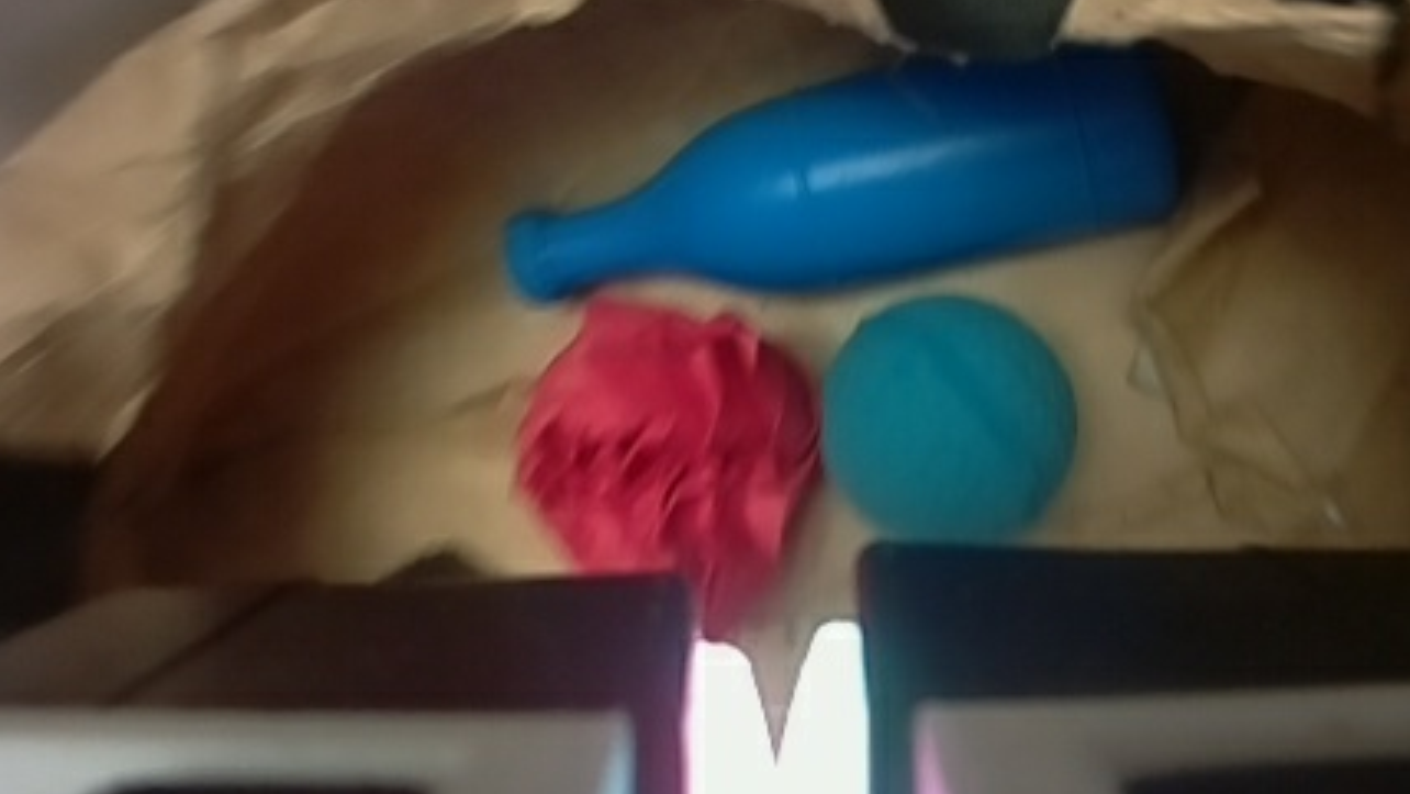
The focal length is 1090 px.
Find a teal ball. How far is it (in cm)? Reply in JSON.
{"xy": [950, 416], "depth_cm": 16.4}
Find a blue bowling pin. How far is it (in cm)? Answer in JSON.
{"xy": [851, 182], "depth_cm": 17.0}
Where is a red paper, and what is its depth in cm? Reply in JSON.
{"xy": [673, 446], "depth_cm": 16.8}
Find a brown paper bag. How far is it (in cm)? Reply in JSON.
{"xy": [228, 163], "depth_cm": 12.4}
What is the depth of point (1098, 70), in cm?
16.2
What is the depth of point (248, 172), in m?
0.127
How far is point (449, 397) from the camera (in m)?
0.203
